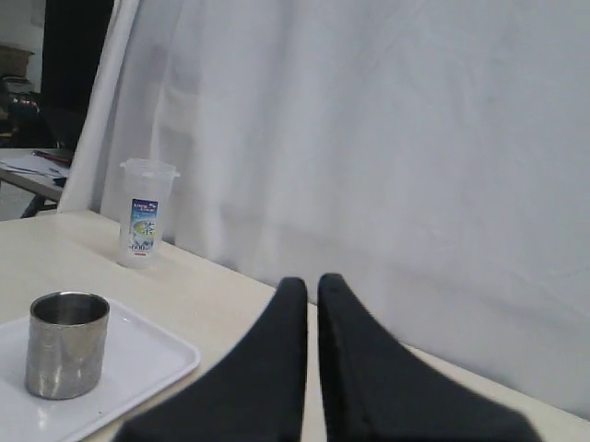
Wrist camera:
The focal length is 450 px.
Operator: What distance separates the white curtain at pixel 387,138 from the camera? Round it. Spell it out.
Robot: Twenty-eight inches.
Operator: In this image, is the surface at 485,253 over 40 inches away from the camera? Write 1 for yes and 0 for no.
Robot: 0
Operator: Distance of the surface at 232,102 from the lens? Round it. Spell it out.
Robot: Thirty-two inches.
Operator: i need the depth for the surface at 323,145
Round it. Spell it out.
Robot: Thirty inches.
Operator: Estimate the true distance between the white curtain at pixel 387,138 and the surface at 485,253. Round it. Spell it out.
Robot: Nine inches.
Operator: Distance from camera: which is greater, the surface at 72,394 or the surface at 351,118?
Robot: The surface at 351,118.
